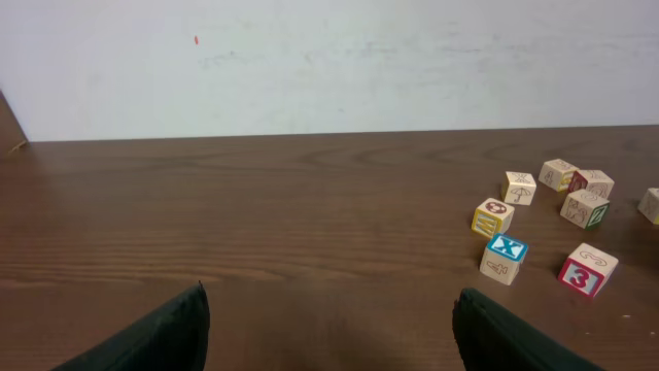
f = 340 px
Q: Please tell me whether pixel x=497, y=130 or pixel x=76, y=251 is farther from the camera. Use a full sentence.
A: Seen from the camera, of pixel x=497, y=130 and pixel x=76, y=251 the further one is pixel x=497, y=130.
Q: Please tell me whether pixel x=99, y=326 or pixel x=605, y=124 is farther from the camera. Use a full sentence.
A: Seen from the camera, of pixel x=99, y=326 and pixel x=605, y=124 the further one is pixel x=605, y=124.
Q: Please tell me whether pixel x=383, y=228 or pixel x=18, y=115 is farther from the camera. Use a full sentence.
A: Seen from the camera, of pixel x=383, y=228 and pixel x=18, y=115 the further one is pixel x=18, y=115.
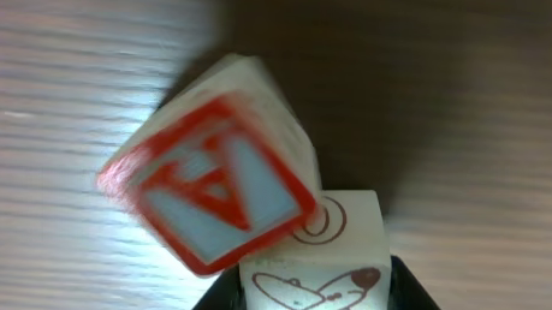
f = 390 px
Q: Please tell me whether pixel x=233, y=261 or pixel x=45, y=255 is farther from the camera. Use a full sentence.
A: Seen from the camera, of pixel x=233, y=261 and pixel x=45, y=255 the further one is pixel x=45, y=255.
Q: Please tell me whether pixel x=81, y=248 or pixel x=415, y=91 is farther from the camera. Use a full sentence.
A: Seen from the camera, of pixel x=81, y=248 and pixel x=415, y=91 the further one is pixel x=81, y=248.
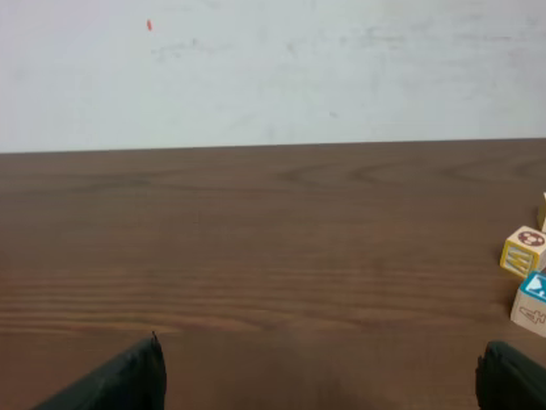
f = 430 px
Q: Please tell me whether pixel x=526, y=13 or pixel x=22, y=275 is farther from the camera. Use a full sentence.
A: Seen from the camera, of pixel x=526, y=13 and pixel x=22, y=275 the further one is pixel x=526, y=13.
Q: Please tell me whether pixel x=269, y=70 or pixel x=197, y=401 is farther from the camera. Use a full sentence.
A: Seen from the camera, of pixel x=269, y=70 and pixel x=197, y=401 the further one is pixel x=269, y=70.
